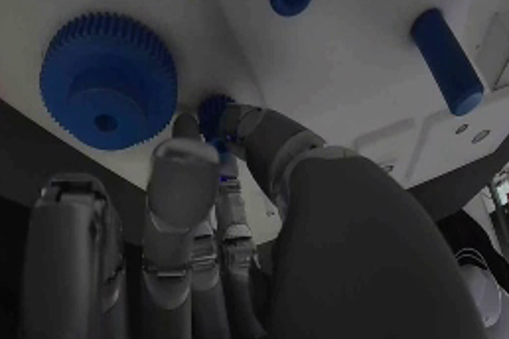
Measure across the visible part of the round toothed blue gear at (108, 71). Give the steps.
Real size ≈ 5.1 cm
Edges: (108, 12), (108, 150)
Size in the image = 150 − 12 = 138 px
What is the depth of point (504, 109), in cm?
19.7
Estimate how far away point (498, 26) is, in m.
0.113
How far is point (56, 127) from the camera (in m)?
0.114
